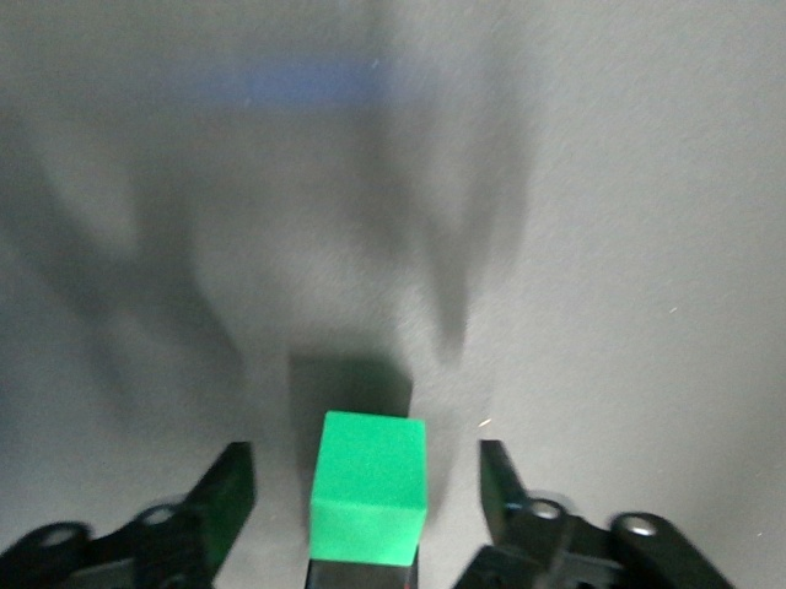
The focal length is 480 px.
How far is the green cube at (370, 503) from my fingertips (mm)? 30 millimetres
